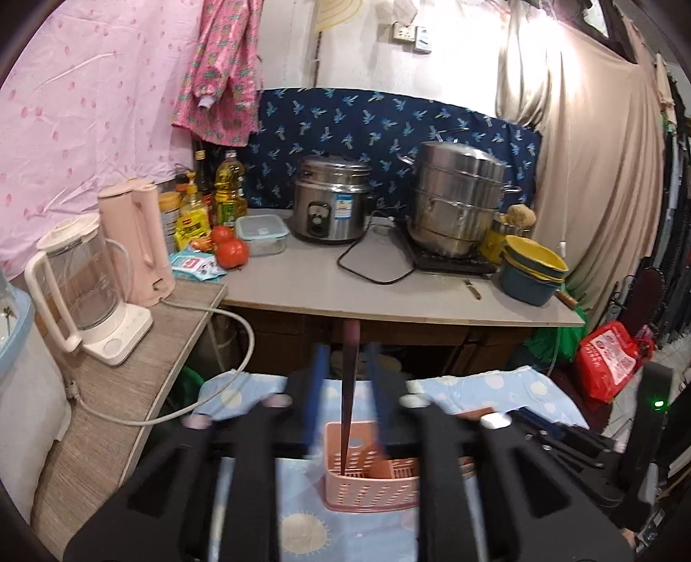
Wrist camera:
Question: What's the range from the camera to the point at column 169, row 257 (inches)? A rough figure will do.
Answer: roughly 24in

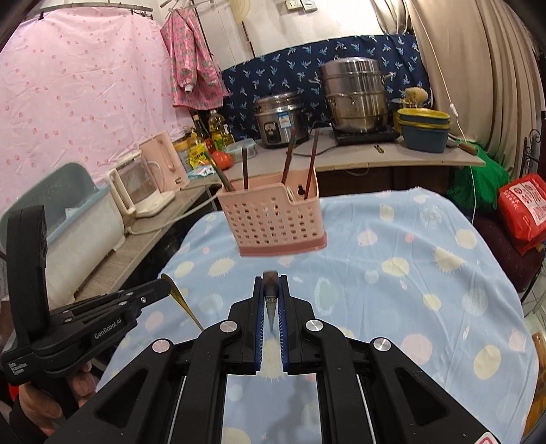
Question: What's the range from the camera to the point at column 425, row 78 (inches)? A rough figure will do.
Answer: roughly 29in

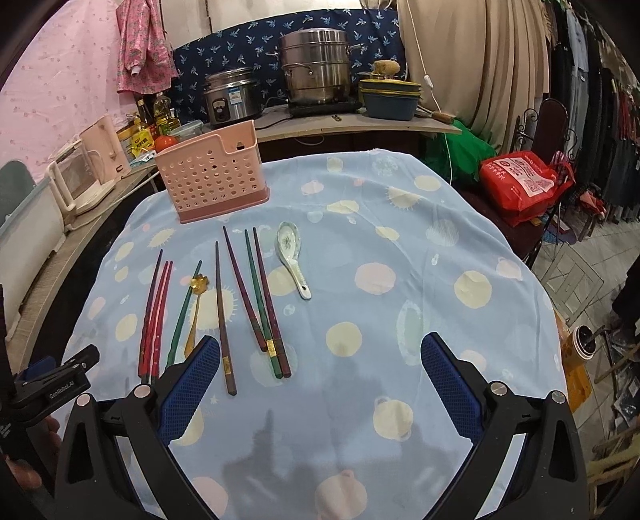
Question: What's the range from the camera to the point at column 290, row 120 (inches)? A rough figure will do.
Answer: roughly 32in

